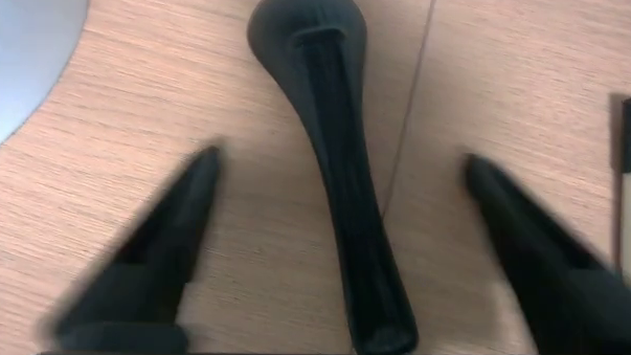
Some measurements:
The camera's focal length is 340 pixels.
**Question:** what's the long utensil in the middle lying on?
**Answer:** it's lying on a wood-grain surface.

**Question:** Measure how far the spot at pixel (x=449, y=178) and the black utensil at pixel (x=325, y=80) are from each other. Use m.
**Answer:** 0.065

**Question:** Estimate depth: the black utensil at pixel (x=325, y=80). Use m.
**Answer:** 0.138

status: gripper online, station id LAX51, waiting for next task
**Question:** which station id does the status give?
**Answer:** the station id is LAX51.

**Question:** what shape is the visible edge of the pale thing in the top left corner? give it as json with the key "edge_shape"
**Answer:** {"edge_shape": "curved"}

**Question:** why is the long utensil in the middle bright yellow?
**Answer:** it's not yellow, it's black

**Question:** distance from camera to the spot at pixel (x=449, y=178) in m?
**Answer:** 0.142

